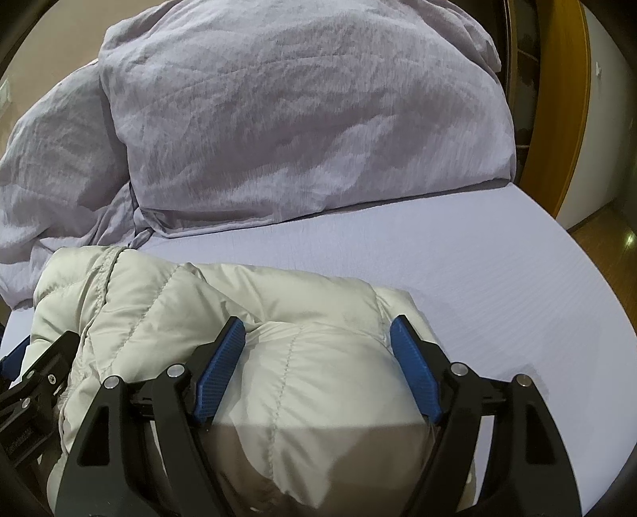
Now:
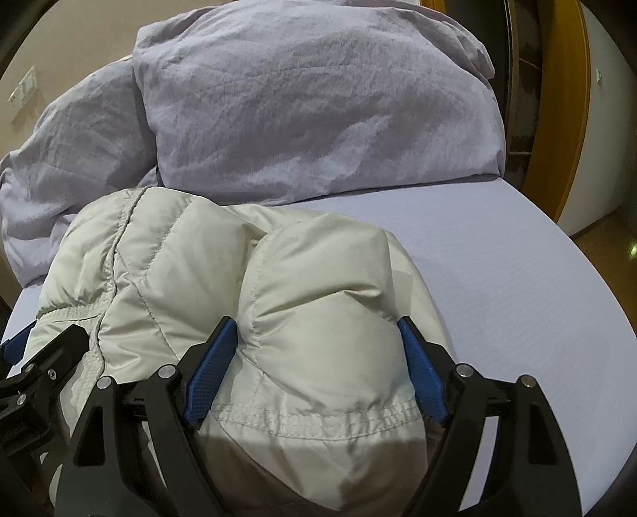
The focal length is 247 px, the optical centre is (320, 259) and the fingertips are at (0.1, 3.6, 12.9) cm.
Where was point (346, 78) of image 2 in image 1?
[341, 71]
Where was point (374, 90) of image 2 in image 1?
[376, 86]
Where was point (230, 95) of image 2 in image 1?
[201, 97]
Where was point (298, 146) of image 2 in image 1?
[285, 155]
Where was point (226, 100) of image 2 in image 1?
[196, 103]
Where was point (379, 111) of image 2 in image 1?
[382, 111]
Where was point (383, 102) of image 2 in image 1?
[387, 99]
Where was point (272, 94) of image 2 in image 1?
[250, 93]
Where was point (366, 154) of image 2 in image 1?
[367, 163]
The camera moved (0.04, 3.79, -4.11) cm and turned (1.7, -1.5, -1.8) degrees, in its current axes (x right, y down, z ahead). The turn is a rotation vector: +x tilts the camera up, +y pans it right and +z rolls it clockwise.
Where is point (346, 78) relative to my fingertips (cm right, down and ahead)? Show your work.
Match in image 1: (341, 71)
Lens distortion: too large to triangulate
Estimated depth ~ 22.5 cm
Right of the camera ~ 3.0 cm
Down from the camera ~ -20.5 cm
Offset = (right, down, depth) - fingertips = (3.0, -20.5, 22.5) - (0.1, 3.6, 12.9) = (2.9, -24.1, 9.6) cm
Between the fingers? no
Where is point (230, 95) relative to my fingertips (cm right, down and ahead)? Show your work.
Match in image 1: (201, 97)
Lens distortion: too large to triangulate
Estimated depth ~ 22.2 cm
Right of the camera ~ -10.1 cm
Down from the camera ~ -18.6 cm
Offset = (right, down, depth) - fingertips = (-10.1, -18.6, 22.2) - (0.1, 3.6, 12.9) = (-10.2, -22.2, 9.3) cm
Between the fingers? no
